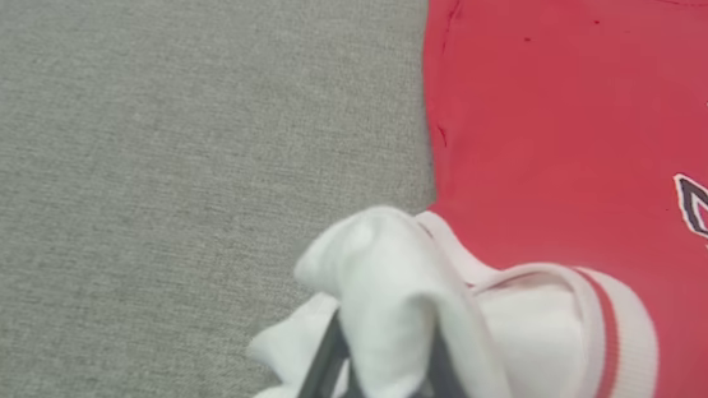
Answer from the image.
Tell me the distance between the camera and the point at (375, 148). In cm, please. No need to be exact. Say it as you would aloud. Answer: twenty-six centimetres
What's the camera depth reading for the point at (197, 328) (cm)? No need to be exact. Say it as you would aloud. Answer: twenty centimetres
depth check: the point at (23, 347) beyond the point at (634, 189)? Reply YES or NO. Answer: NO
Which one's nearer, the point at (269, 54) or the point at (157, 387)? Answer: the point at (157, 387)
